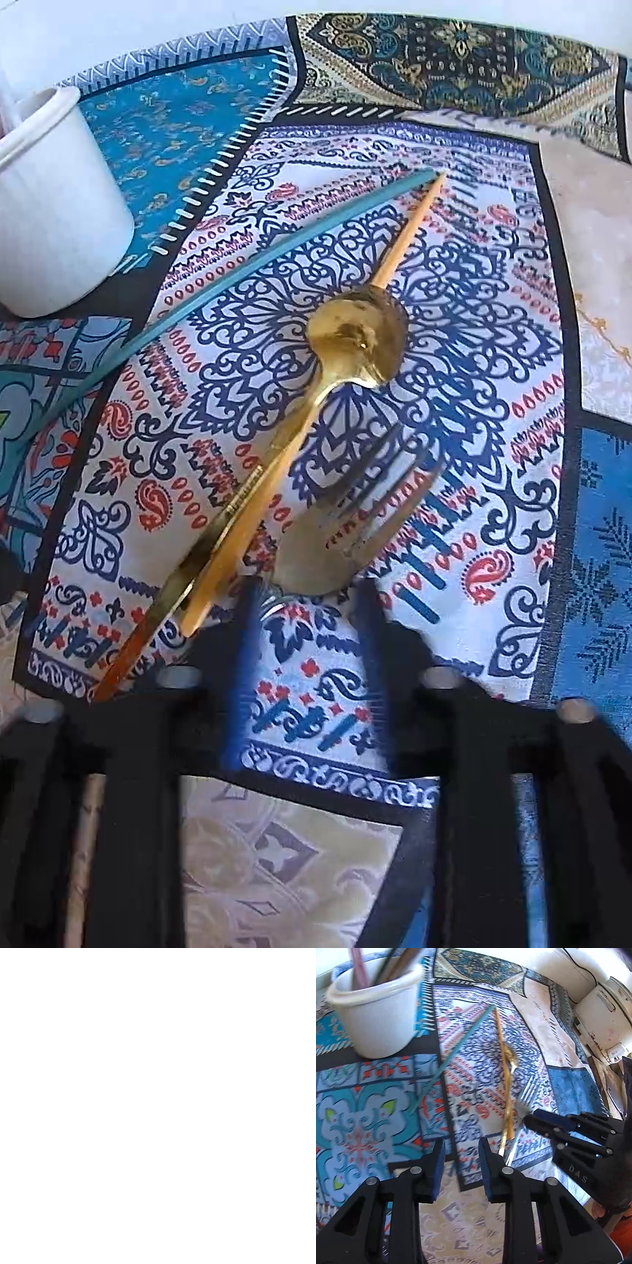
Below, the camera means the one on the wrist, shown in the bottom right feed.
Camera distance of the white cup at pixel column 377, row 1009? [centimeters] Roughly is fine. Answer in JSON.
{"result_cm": 8}
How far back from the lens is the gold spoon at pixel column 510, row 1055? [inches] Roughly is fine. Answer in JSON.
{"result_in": 8}
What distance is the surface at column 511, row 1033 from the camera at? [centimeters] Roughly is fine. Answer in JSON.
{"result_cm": 23}
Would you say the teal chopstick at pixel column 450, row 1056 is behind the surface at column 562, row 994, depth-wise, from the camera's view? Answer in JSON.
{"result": false}
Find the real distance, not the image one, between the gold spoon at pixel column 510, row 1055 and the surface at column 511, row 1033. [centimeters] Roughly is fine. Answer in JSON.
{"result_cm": 5}
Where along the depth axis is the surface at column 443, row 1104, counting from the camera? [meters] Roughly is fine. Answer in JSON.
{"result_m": 0.15}
